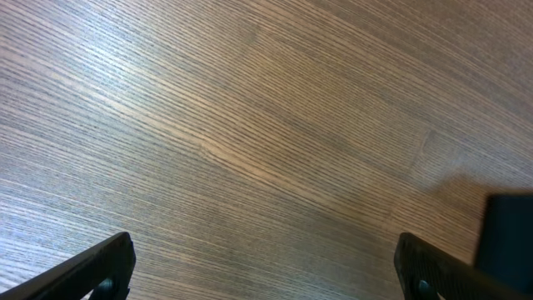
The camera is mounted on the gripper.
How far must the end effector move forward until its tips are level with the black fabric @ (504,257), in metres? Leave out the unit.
0.116
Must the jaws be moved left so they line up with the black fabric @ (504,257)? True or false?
false
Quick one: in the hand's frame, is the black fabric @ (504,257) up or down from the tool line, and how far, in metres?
0.134 down
